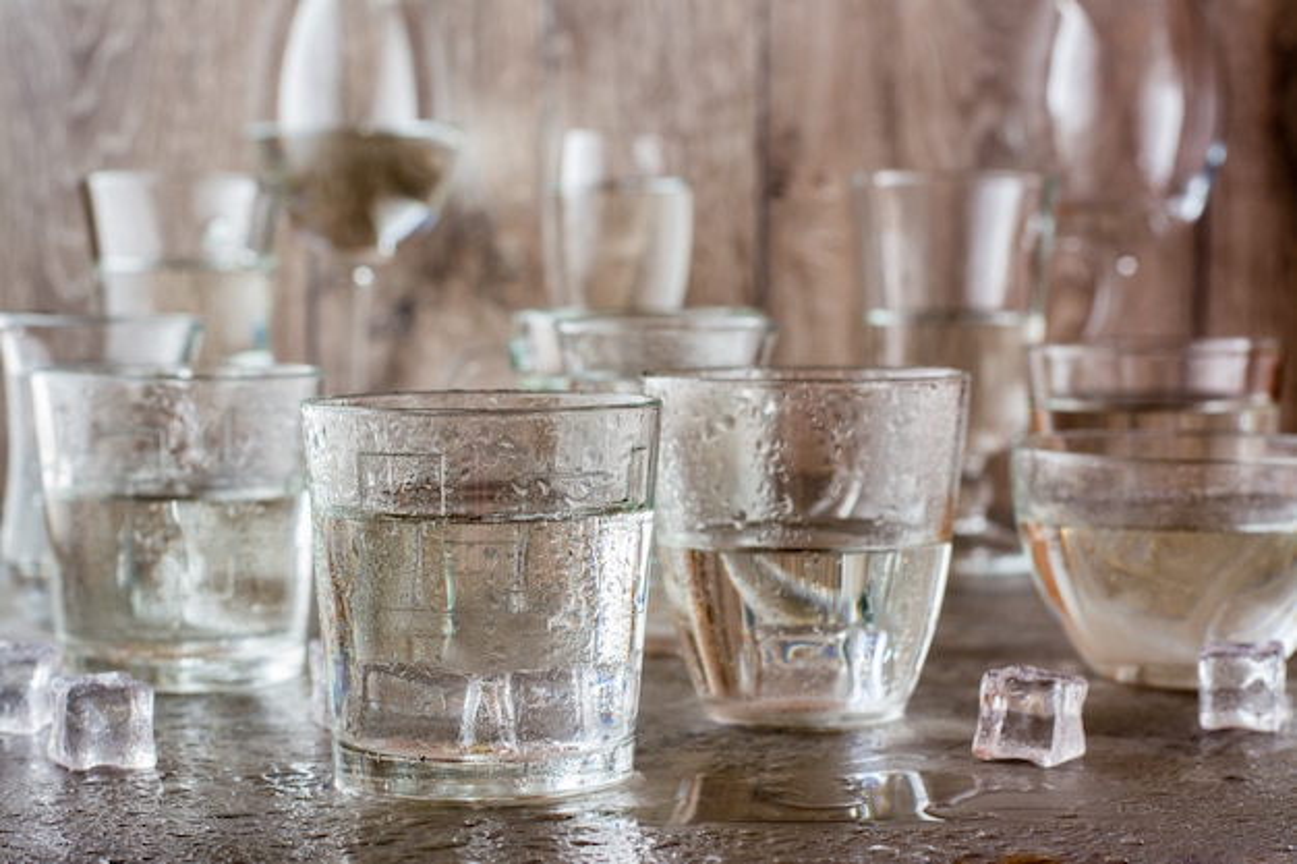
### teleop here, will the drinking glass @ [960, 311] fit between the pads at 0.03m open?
No.

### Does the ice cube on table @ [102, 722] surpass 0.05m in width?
No.

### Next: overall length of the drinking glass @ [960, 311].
Judging from the image, the drinking glass @ [960, 311] is about 0.144m long.

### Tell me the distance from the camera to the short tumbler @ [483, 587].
The camera's distance to the short tumbler @ [483, 587] comes out to 0.700m.

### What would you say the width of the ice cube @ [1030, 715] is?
Measured across, the ice cube @ [1030, 715] comes to 0.024m.

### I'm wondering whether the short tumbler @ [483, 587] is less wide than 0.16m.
Yes.

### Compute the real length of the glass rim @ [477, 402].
At full length, the glass rim @ [477, 402] measures close to 0.081m.

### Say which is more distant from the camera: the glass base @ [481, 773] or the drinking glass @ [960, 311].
Of the two, the glass base @ [481, 773] and the drinking glass @ [960, 311], the farther is the drinking glass.

